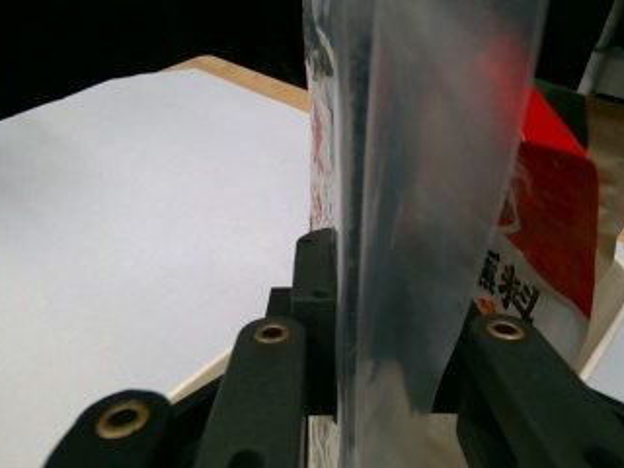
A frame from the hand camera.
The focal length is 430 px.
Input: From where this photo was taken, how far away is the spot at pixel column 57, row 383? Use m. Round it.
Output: Roughly 0.29 metres.
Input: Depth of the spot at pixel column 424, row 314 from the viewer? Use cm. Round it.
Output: Roughly 7 centimetres.
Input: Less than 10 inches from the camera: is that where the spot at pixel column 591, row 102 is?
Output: Yes.
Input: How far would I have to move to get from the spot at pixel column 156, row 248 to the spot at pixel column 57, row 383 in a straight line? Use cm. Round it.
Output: Roughly 13 centimetres.
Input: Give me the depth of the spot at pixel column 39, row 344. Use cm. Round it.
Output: Roughly 31 centimetres.
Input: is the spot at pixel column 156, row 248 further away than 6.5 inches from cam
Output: Yes.
